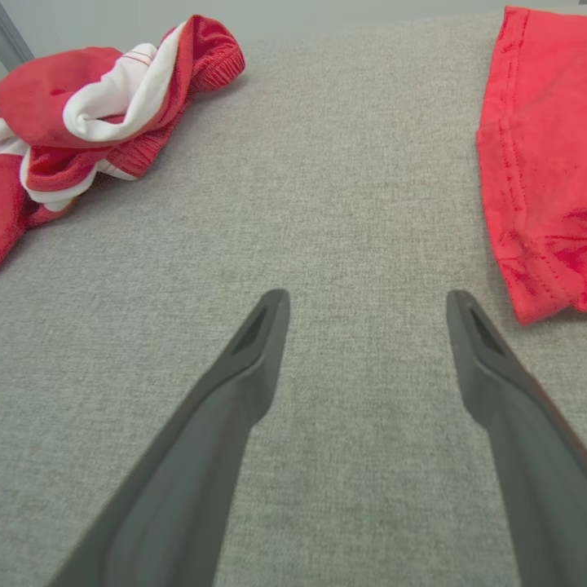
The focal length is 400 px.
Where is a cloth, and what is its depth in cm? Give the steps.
Pixel: (92, 103)
Endpoints: (20, 66), (94, 175)
Size in pixels = sqrt((94 - 20)^2 + (175 - 66)^2) = 132 px
Physical size: about 6.1 cm
Depth = focal length * physical size / size in pixels = 400 * 6.1 / 132 = 18.5 cm
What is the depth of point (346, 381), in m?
0.136
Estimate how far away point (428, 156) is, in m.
0.196
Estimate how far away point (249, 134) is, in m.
0.234
